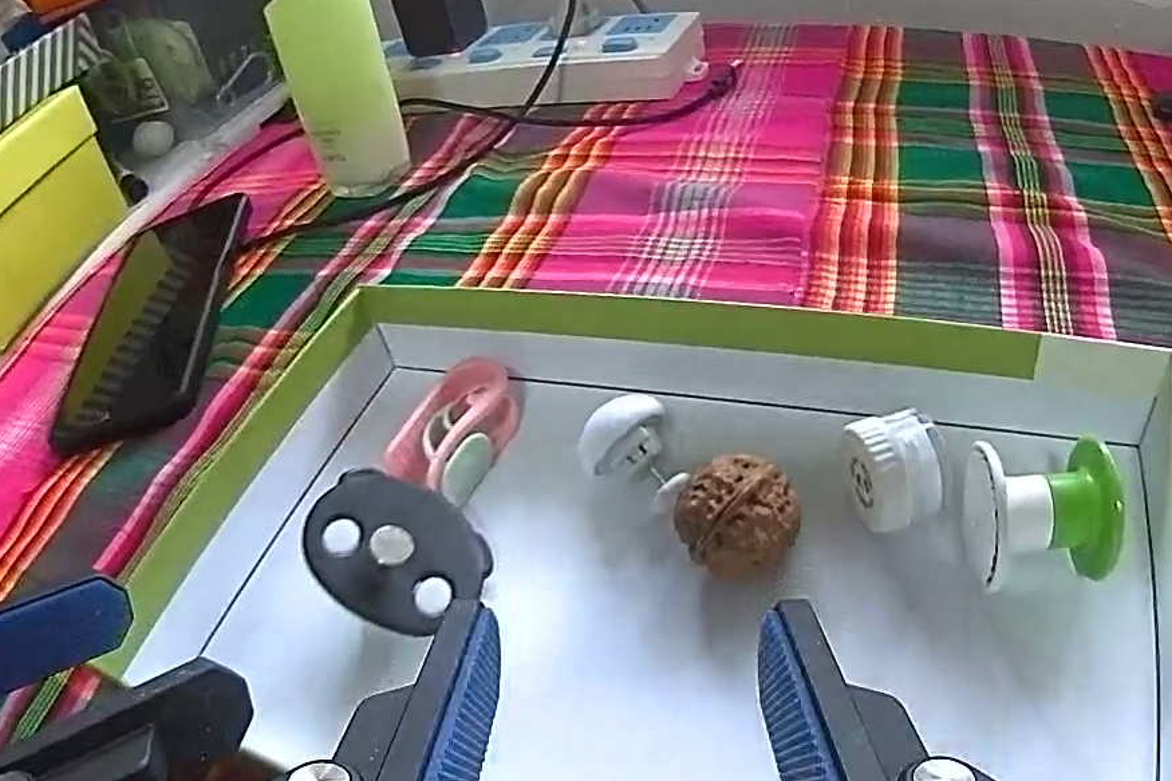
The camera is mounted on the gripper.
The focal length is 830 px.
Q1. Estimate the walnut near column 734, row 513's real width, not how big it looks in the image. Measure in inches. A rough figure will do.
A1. Approximately 1 inch.

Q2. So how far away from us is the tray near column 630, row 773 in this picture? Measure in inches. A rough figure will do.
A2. Approximately 6 inches.

